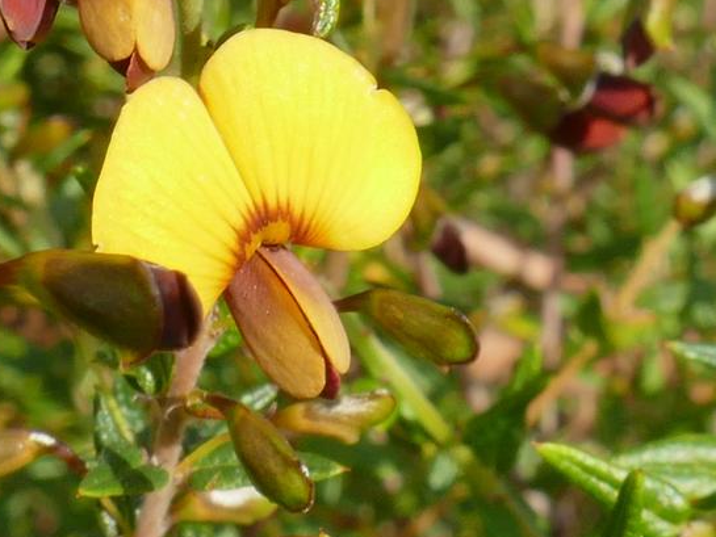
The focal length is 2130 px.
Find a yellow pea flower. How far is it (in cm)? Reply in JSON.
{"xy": [260, 189], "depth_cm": 8.0}
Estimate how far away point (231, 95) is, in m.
0.077
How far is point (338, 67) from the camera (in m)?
0.077
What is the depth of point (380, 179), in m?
0.080
